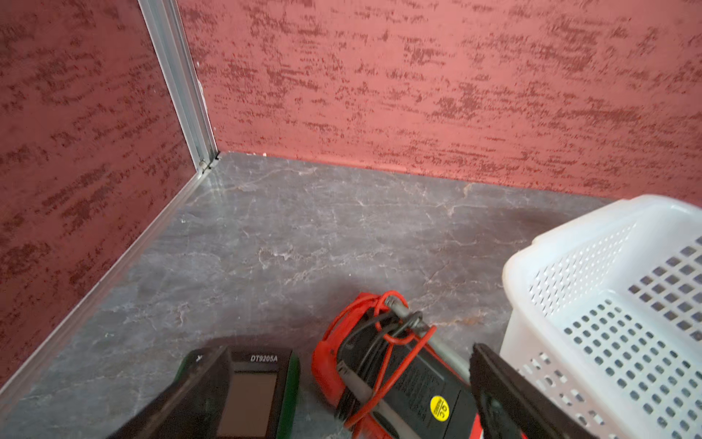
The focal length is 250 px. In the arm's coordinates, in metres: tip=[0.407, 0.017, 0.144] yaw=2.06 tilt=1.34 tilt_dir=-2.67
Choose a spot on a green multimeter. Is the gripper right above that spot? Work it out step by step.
Green multimeter: pixel (250, 387)
Going straight down, the gripper lands at: (334, 421)
Offset right in the picture ~ -0.059 m
Offset up in the picture ~ 0.020 m
Picture right, in the arm's axes = (cos(yaw), sin(yaw)) = (cos(2.06), sin(2.06)) = (-0.470, 0.883)
Picture up, in the arm's axes = (-sin(yaw), cos(yaw)) = (-0.883, -0.470)
Move = offset right * picture right + offset up * picture up = -0.059 * (-0.470, 0.883) + 0.020 * (-0.883, -0.470) = (0.010, -0.061) m
New position = tip + move = (0.407, 0.017) + (0.010, -0.061) = (0.417, -0.044) m
Distance to move = sqrt(0.010**2 + (-0.061)**2) = 0.062 m
Lined up (within 0.02 m)? 0.062 >= 0.02, so no
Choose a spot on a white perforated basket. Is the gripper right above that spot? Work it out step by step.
White perforated basket: pixel (607, 303)
Going straight down, the gripper lands at: (334, 421)
Offset right in the picture ~ 0.309 m
Offset up in the picture ~ 0.115 m
Picture right, in the arm's axes = (cos(yaw), sin(yaw)) = (cos(2.06), sin(2.06)) = (-0.470, 0.883)
Picture up, in the arm's axes = (-sin(yaw), cos(yaw)) = (-0.883, -0.470)
Move = offset right * picture right + offset up * picture up = 0.309 * (-0.470, 0.883) + 0.115 * (-0.883, -0.470) = (-0.247, 0.219) m
New position = tip + move = (0.407, 0.017) + (-0.247, 0.219) = (0.160, 0.236) m
Distance to move = sqrt((-0.247)**2 + 0.219**2) = 0.330 m
Lined up (within 0.02 m)? 0.330 >= 0.02, so no
